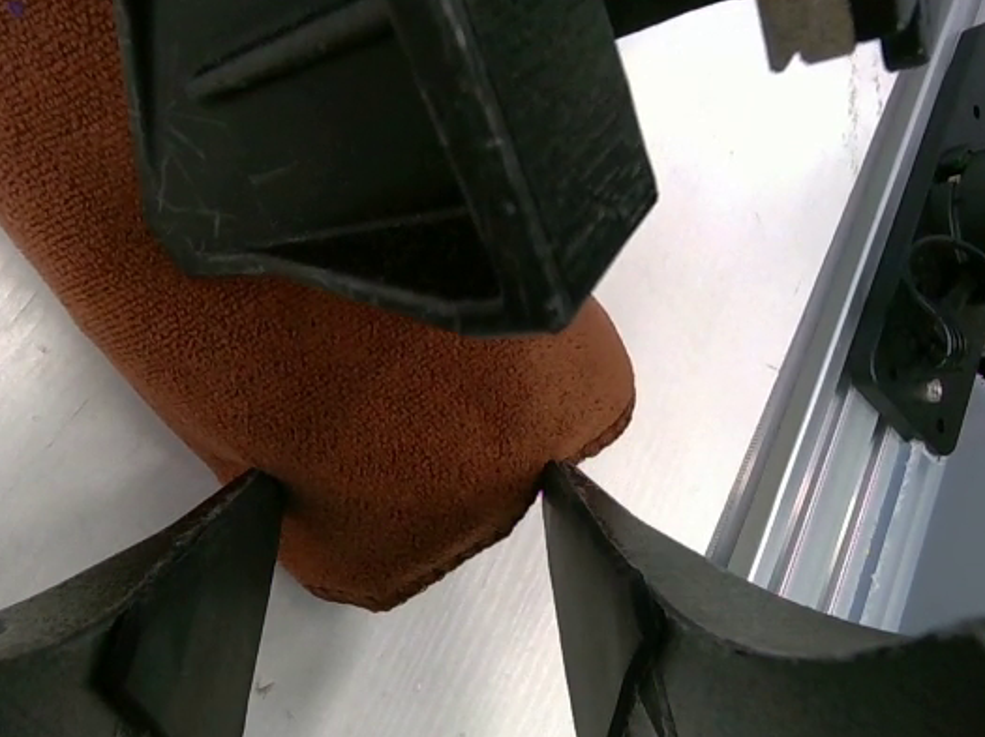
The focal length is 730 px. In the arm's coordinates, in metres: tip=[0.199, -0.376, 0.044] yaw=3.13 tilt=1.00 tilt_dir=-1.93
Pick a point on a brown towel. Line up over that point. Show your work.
Brown towel: pixel (408, 432)
Where the gripper would land: (414, 473)
Gap right in the picture ≈ -0.008 m
Gap up in the picture ≈ 0.009 m
Picture right, in the arm's axes = (cos(yaw), sin(yaw)) = (cos(3.13), sin(3.13)) = (-1.000, 0.012)
Picture up, in the arm's axes = (-sin(yaw), cos(yaw)) = (-0.012, -1.000)
Move = gap right × picture right + gap up × picture up = -0.008 × (-1.000, 0.012) + 0.009 × (-0.012, -1.000) = (0.008, -0.009) m
Target = tip + move = (0.199, -0.376) + (0.008, -0.009) = (0.207, -0.385) m
Distance to move = √(0.008² + (-0.009)²) = 0.012 m
Lined up before moving (within 0.02 m)? 0.012 < 0.02, so yes
